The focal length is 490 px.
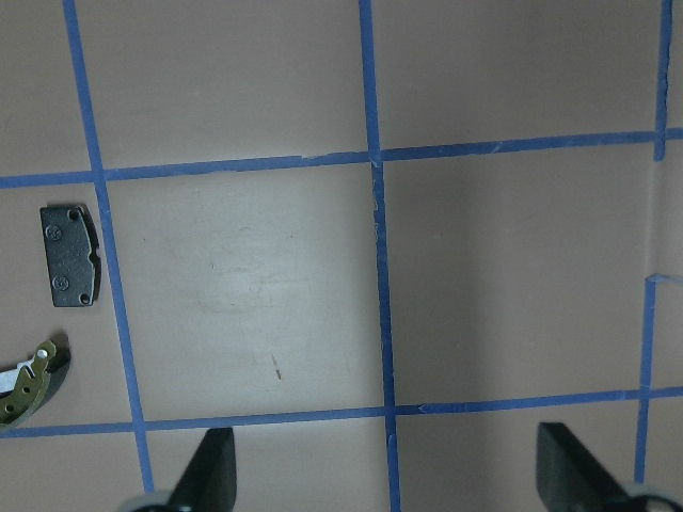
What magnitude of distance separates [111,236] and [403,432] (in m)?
0.326

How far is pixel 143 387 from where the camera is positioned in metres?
0.469

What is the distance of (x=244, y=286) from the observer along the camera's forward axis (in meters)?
0.448

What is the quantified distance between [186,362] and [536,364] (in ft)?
1.072

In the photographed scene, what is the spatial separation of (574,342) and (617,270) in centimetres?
7.6

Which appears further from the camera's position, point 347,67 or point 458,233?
point 458,233

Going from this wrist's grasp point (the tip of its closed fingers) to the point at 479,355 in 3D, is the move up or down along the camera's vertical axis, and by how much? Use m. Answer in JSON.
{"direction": "down", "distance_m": 0.033}

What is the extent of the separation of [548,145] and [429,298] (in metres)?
0.166

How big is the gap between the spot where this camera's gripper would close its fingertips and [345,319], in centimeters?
29.4

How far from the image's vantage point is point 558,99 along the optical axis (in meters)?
0.414

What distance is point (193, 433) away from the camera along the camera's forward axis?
0.478m

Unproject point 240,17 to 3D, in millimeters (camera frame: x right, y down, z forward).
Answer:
(-85, -196, 403)

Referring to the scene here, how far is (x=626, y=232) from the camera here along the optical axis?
436 millimetres

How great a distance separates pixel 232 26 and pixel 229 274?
8.24 inches

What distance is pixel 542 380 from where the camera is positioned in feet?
1.525

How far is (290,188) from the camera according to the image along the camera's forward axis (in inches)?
16.95

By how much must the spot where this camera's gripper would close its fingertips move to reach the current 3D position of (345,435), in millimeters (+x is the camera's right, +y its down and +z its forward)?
(-12, 114, 317)

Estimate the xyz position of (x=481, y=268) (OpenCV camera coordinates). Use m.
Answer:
(0.123, 0.009, 0.444)

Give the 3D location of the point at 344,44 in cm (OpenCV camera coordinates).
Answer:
(0.0, -17.6, 40.7)

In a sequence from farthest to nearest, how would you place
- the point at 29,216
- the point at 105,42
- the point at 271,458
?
the point at 271,458
the point at 29,216
the point at 105,42

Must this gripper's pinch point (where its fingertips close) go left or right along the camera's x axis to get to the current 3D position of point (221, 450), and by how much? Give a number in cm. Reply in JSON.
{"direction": "left", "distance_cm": 4.5}

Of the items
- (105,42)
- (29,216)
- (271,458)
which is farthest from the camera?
(271,458)

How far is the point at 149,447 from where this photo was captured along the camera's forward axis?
18.94 inches

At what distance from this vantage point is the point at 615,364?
46.1 cm

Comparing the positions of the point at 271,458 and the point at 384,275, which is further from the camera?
the point at 271,458

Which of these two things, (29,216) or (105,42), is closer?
(105,42)

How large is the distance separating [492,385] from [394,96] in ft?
0.914
